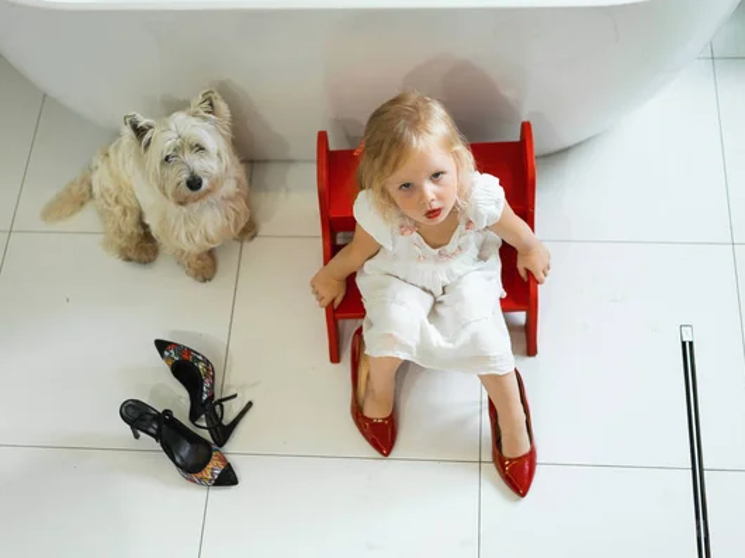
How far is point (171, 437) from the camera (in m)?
1.807
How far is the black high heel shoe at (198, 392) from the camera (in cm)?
185.5
